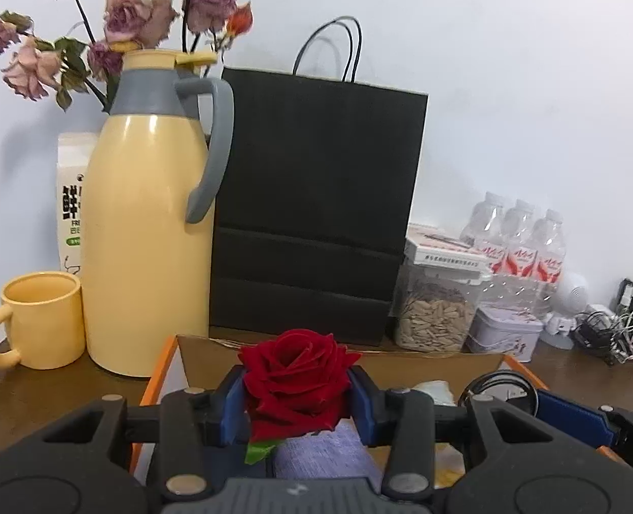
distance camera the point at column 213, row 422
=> 9.2 centimetres
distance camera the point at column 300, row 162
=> 44.5 centimetres
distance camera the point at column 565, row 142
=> 54.7 centimetres
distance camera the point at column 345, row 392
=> 12.8 centimetres
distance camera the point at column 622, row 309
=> 58.7 centimetres
